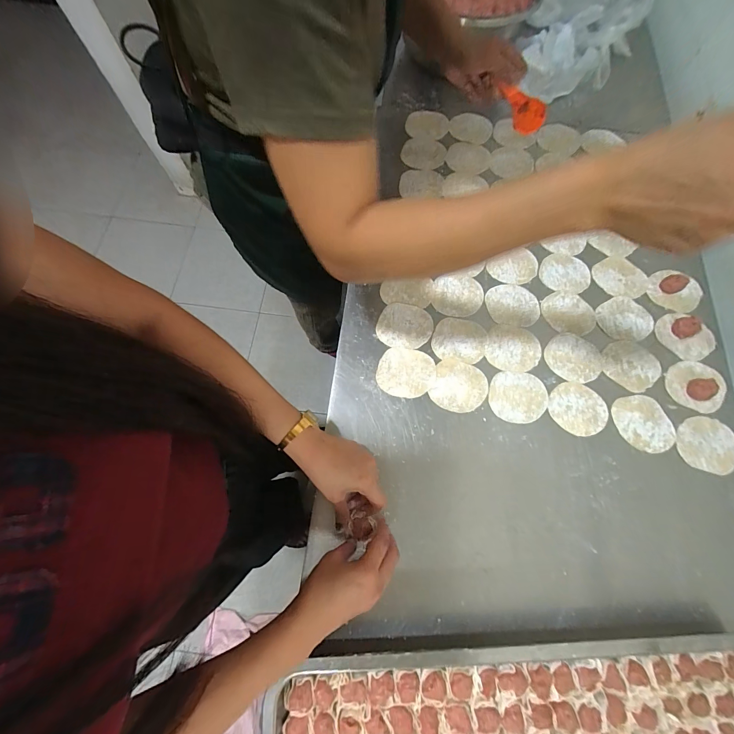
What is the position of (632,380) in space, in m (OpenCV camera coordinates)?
(0.399, 0.021, 0.497)

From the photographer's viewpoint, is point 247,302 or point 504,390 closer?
point 504,390

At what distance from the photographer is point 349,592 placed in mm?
326

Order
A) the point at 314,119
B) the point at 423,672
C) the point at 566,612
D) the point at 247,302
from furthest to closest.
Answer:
the point at 247,302 > the point at 566,612 > the point at 423,672 > the point at 314,119

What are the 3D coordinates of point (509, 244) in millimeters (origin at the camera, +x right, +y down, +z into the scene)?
(120, -104, 280)

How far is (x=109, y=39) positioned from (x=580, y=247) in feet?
5.161

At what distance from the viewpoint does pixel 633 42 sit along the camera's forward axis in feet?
2.165

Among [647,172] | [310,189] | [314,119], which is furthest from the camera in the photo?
[310,189]

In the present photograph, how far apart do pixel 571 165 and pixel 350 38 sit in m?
0.173

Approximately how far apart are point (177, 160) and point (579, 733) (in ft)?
5.922

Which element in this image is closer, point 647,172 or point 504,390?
point 647,172

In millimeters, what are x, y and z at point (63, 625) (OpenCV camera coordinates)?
(-121, 103, 132)

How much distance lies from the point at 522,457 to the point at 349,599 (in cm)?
28.8

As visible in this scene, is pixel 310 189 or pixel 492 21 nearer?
pixel 310 189

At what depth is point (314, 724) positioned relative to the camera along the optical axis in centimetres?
33.8

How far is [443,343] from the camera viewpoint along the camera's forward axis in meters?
0.512

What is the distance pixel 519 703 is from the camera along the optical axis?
13.90 inches

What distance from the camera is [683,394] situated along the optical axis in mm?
491

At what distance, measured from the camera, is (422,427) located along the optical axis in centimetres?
47.3

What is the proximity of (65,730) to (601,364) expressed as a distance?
62.2 cm

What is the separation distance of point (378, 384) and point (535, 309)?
28.5 centimetres

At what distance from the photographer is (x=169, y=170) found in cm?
137.4

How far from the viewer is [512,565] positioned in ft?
1.376
